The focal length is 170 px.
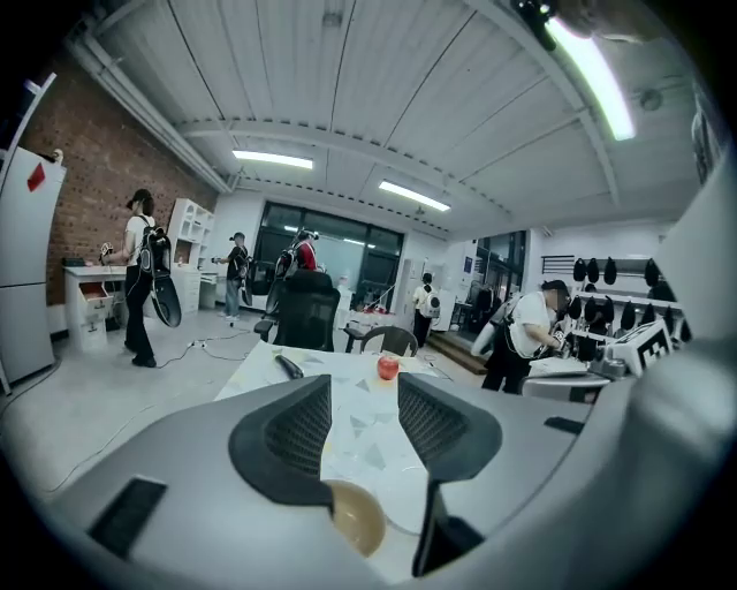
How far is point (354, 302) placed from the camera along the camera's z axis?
4.308 metres

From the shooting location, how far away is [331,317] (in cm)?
138.7

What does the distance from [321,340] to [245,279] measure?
2269mm

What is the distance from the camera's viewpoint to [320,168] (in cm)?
264.2

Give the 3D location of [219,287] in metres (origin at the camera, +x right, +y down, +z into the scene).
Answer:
(-3.046, -0.066, 2.964)

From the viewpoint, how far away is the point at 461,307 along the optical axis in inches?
184.25

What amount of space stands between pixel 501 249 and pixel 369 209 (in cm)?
494.8

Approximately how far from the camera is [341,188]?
3.276 meters

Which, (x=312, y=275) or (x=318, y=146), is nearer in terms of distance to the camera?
(x=312, y=275)

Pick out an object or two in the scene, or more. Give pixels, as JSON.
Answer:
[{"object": "tan bowl", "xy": [358, 520]}]

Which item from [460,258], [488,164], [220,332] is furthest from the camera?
[460,258]

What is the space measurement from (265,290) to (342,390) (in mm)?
3915

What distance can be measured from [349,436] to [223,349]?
7.204ft

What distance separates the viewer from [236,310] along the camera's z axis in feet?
8.739

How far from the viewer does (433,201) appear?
2.426 m

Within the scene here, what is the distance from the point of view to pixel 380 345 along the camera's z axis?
1799 millimetres

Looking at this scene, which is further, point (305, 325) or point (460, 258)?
point (460, 258)

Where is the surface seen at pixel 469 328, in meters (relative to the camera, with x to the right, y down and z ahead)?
(3.140, 1.174, 4.805)
